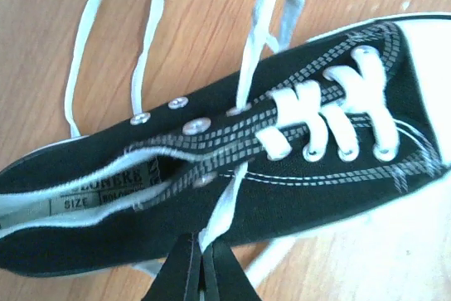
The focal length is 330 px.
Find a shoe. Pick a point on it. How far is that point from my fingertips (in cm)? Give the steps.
Where the fingertips would meet: pixel (202, 254), depth ~ 9.5 cm
Shoe: pixel (106, 198), depth ~ 13.0 cm
Ahead = object depth - fingertip depth = 13.0 - 9.5 = 3.5 cm
Right of the fingertips ~ -3.8 cm
Down from the fingertips ~ -1.0 cm
Total distance = sqrt(ahead**2 + right**2 + down**2) = sqrt(3.5**2 + (-3.8)**2 + (-1.0)**2) = 5.3 cm
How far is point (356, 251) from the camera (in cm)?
16.9
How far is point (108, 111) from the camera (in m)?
0.181
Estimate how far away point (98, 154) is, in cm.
12.9
